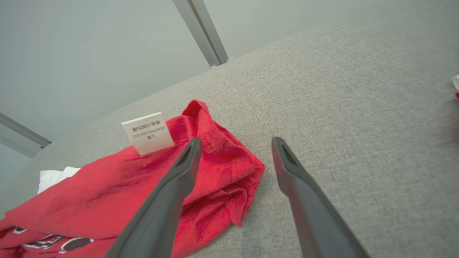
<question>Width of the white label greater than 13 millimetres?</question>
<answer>yes</answer>
